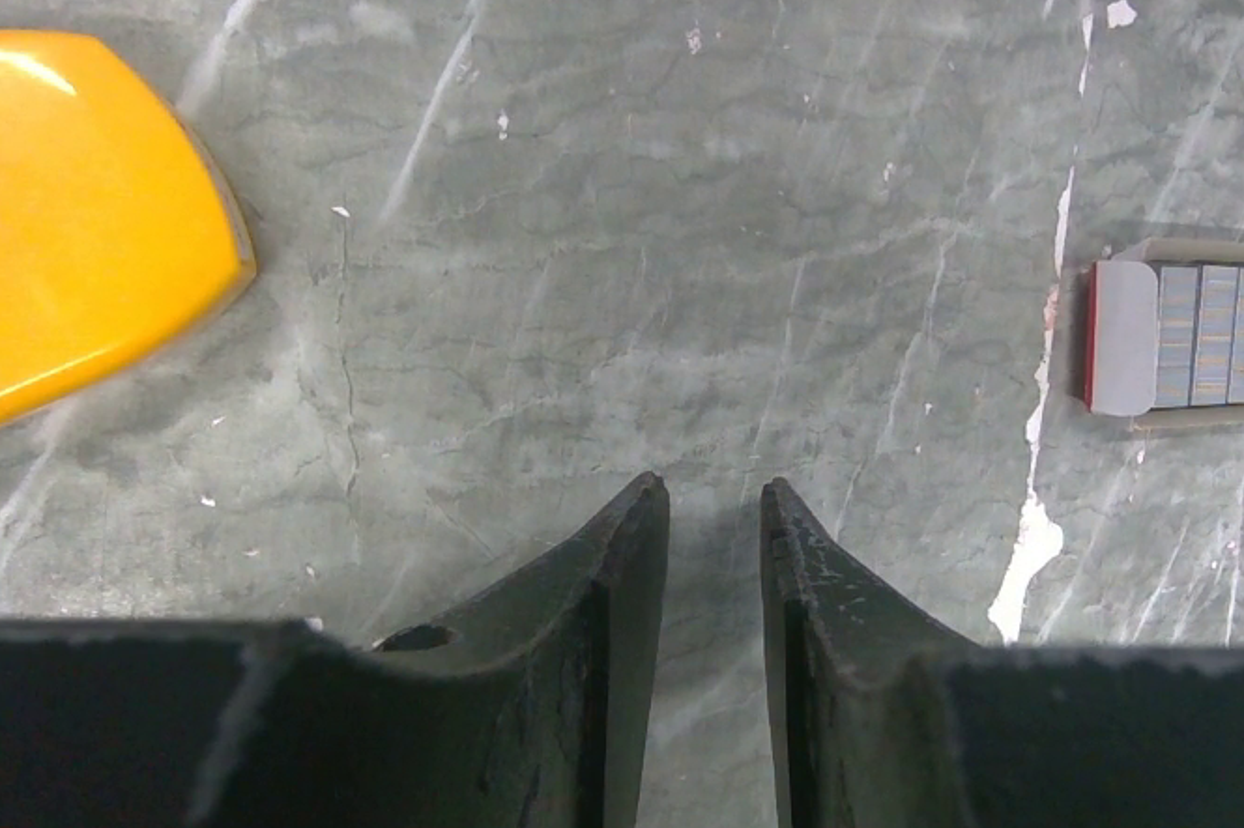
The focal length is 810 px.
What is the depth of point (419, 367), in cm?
13.5
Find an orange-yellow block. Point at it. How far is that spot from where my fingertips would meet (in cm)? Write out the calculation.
Where the fingertips would meet: pixel (710, 492), depth ≈ 14.9 cm
Orange-yellow block: pixel (100, 232), depth ≈ 10.0 cm
Ahead = object depth - fingertip depth = 10.0 - 14.9 = -4.9 cm
Right of the fingertips ≈ -7.5 cm
Down from the fingertips ≈ -3.8 cm
Distance = √(ahead² + right² + down²) = √((-4.9)² + (-7.5)² + (-3.8)²) = 9.7 cm
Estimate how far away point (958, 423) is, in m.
0.180
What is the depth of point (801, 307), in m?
0.162
